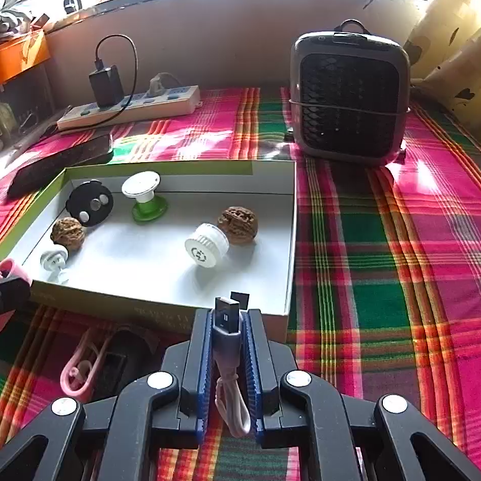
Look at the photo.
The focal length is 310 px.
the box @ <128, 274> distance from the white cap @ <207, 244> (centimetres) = 7
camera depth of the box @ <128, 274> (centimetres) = 23
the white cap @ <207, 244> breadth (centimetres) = 3
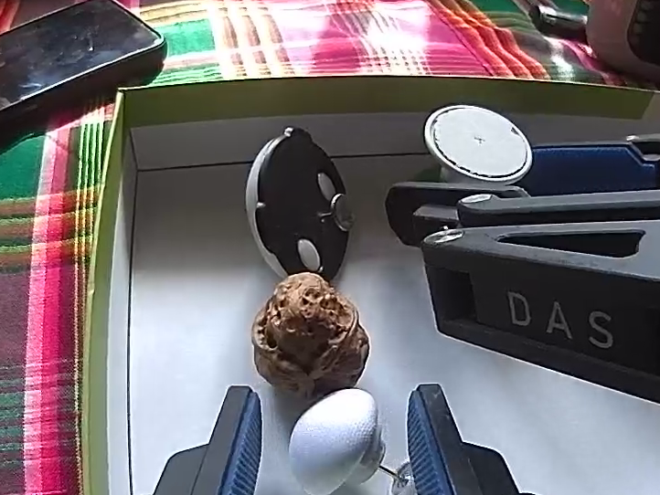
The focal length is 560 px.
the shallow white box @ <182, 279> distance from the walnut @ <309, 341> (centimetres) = 6
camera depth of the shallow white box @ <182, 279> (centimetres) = 16
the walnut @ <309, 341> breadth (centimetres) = 3
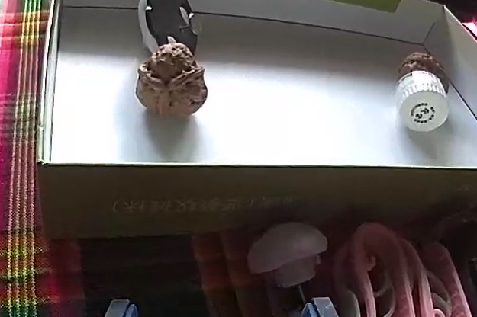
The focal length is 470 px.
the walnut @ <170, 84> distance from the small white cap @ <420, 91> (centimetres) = 12
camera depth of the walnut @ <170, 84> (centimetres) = 17
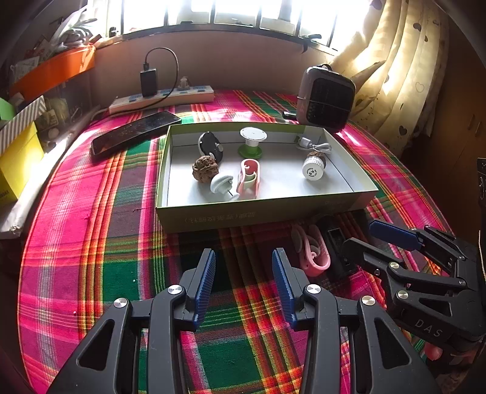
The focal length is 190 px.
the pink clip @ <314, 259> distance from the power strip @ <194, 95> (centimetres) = 41
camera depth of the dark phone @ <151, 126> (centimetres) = 27
